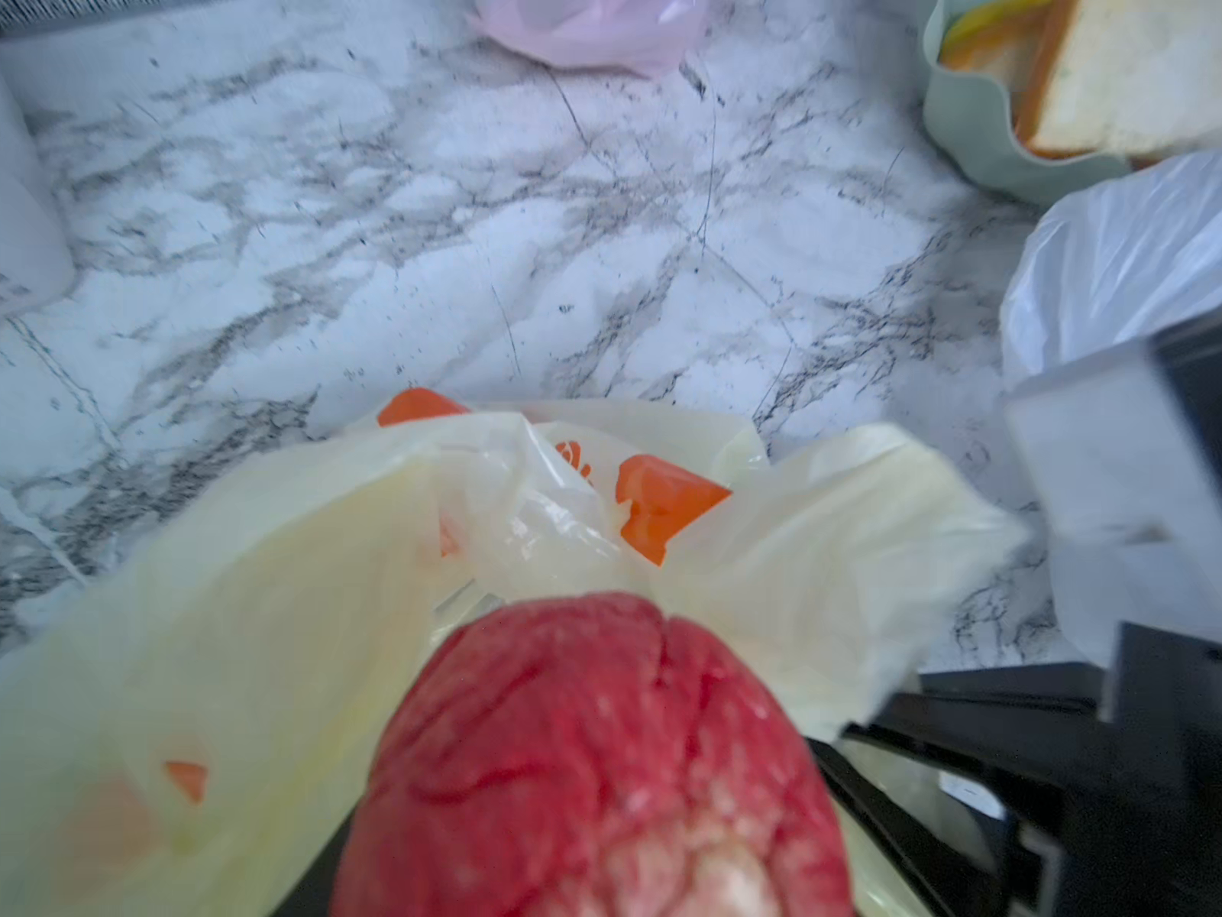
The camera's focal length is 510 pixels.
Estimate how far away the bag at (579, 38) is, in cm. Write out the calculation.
Physical size ≈ 12.7 cm
Opposite edges: (493, 38), (696, 38)
Apparent size = 696 − 493 = 203 px
Distance = focal length × physical size ÷ apparent size = 510 × 12.7 ÷ 203 = 31.9 cm
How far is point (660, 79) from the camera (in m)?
0.34
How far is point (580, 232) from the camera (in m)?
0.30
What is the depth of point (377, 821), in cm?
6.4
